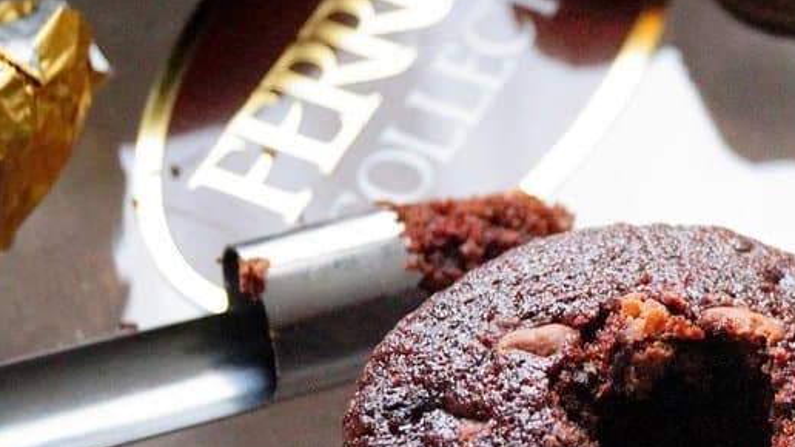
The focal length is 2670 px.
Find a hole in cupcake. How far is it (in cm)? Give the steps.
Pixel: (681, 390)
Edge pixels: (589, 387), (769, 393)
Size in pixels = sqrt((769 - 589)**2 + (393 - 387)**2) = 180 px
Actual size ~ 2.1 cm
Depth = focal length * actual size / size in pixels = 2670 * 2.1 / 180 = 31.1 cm
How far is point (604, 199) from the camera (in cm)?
37.3
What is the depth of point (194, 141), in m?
0.38
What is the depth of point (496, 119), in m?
0.38
